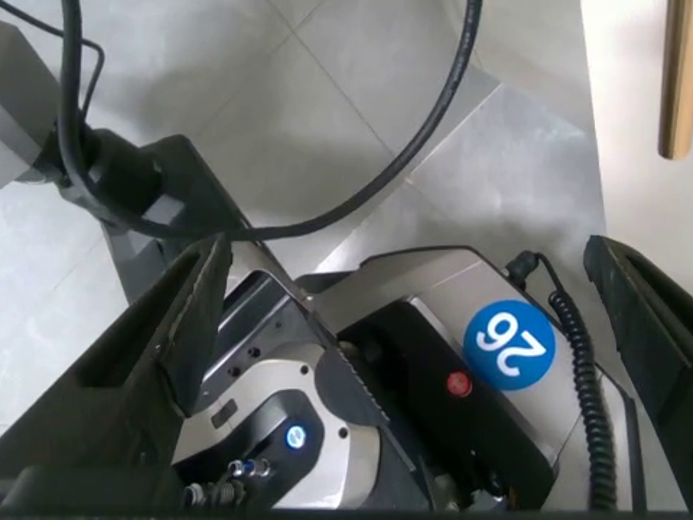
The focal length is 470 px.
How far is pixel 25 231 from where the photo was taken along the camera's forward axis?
2.127 feet

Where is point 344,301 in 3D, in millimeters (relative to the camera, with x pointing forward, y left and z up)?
(659, 1, -58)

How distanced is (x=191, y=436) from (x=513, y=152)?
0.660m

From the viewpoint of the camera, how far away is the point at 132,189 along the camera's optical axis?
0.509 metres

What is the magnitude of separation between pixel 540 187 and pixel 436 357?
1.178ft

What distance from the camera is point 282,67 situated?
0.694 m

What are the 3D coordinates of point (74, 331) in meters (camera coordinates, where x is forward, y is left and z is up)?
(0.796, 0.442, -0.117)

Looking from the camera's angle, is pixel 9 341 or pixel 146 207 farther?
pixel 9 341

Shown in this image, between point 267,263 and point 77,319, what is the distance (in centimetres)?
50.1

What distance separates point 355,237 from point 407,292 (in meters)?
0.347

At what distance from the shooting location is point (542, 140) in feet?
2.522

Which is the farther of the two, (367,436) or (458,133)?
(458,133)

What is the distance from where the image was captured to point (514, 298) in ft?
1.824

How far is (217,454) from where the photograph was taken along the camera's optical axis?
40.8cm

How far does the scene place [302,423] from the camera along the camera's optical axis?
0.394 m

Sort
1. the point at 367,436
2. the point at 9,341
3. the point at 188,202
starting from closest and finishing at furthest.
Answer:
the point at 367,436 → the point at 188,202 → the point at 9,341

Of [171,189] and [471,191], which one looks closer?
[171,189]

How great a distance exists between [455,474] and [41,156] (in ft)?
1.756

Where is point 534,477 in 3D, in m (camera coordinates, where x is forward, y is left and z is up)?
(0.500, -0.206, -0.238)

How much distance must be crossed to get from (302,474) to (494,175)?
0.603 metres

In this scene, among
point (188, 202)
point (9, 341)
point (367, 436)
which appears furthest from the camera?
point (9, 341)

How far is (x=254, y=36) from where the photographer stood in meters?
0.646

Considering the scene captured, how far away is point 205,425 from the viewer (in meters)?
0.416
